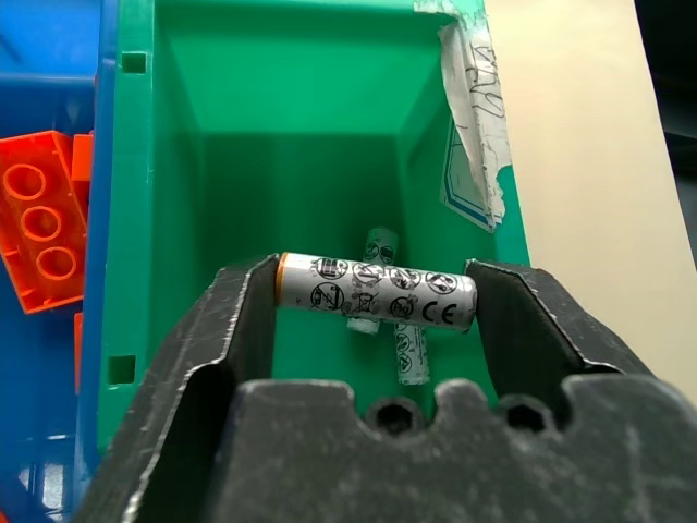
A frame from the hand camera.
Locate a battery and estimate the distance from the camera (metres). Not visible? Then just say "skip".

(376, 290), 0.104 m

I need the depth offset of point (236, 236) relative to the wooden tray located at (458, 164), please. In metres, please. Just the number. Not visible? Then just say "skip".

skip

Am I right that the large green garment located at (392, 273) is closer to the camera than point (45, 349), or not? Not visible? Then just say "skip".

skip

